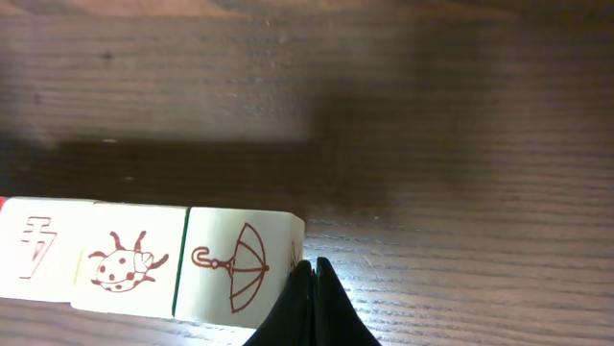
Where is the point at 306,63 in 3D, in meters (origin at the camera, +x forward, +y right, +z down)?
(0.122, 0.001, -0.042)

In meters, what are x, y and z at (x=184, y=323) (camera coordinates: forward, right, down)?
(0.136, -0.053, 0.067)

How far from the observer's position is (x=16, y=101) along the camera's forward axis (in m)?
0.136

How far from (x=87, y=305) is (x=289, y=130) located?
8.5 cm

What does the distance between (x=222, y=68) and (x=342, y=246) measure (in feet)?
0.284

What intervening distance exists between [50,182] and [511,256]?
7.75 inches

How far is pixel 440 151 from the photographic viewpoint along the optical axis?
0.392 feet

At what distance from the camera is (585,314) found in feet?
0.391

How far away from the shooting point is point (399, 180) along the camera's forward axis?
12.2cm

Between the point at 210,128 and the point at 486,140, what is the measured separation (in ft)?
0.356

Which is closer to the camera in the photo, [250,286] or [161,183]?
[250,286]

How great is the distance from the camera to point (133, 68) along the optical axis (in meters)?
0.129

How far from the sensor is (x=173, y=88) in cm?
12.8

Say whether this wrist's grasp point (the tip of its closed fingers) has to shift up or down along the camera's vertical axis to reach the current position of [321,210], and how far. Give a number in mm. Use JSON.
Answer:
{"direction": "up", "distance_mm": 19}

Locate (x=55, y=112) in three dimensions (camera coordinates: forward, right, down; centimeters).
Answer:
(13.4, -10.9, -2.6)

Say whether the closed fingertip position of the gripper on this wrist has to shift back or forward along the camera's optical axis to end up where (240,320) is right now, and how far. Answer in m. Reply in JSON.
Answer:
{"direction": "back", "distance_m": 0.018}

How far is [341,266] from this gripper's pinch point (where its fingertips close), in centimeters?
3.6

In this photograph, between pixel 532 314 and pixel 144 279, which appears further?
pixel 532 314

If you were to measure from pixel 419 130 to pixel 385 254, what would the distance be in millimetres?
51

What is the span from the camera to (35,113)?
0.135 m

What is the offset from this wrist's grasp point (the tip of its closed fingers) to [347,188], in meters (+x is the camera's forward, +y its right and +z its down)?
(0.029, 0.018, -0.028)

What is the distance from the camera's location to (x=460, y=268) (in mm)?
122

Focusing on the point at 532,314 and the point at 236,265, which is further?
the point at 532,314

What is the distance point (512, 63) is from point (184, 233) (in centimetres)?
12.7

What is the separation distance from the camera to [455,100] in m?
0.117
